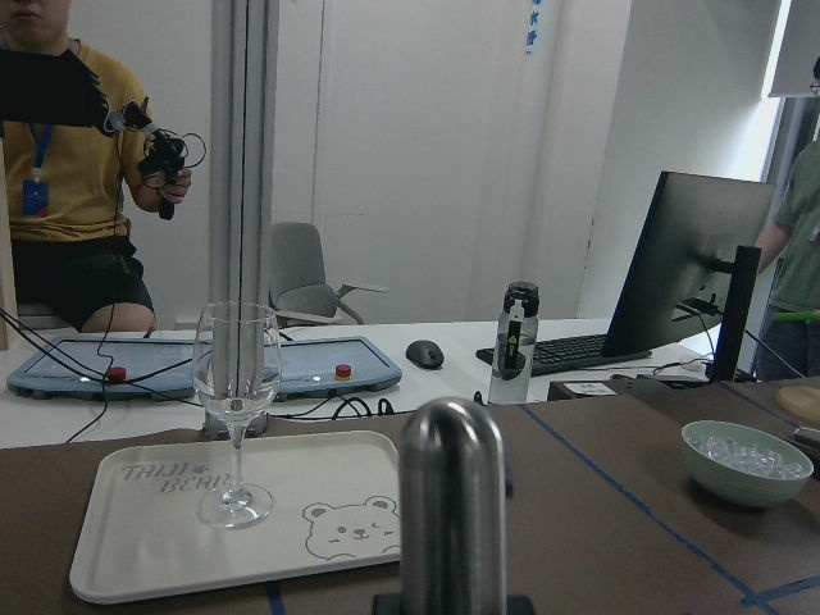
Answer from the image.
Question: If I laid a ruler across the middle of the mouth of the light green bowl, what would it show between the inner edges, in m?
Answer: 0.13

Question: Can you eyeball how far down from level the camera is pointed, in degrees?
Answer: 15

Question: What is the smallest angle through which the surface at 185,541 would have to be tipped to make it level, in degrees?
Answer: 0

